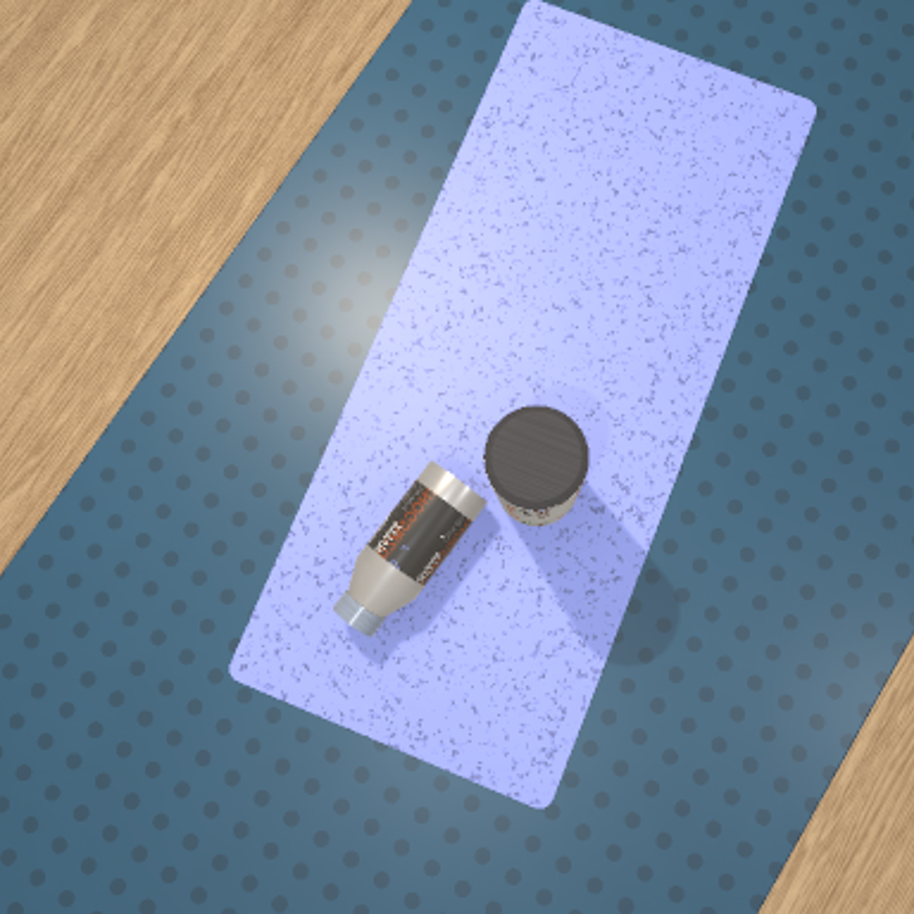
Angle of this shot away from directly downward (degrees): 10
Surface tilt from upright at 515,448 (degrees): 90
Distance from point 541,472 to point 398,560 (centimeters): 13.0
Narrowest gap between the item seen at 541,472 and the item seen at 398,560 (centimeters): 0.7
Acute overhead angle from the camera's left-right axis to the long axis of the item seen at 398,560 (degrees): 53
